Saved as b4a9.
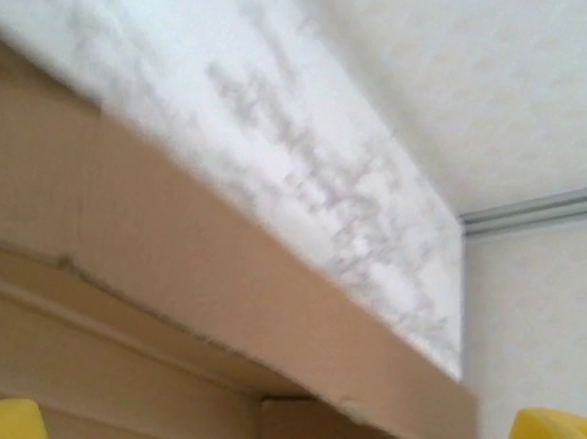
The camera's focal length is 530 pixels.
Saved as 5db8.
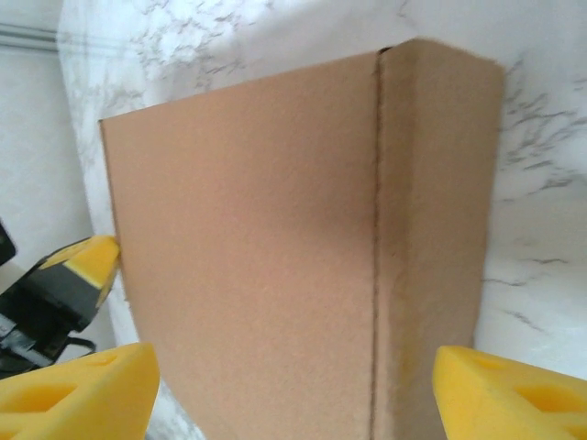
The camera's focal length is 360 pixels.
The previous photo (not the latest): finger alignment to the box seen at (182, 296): 2.4 cm to the left; 0.1 cm up.
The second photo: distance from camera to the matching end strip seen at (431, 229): 9.4 cm.
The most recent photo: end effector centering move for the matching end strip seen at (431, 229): 3.5 cm to the right; 3.1 cm up.
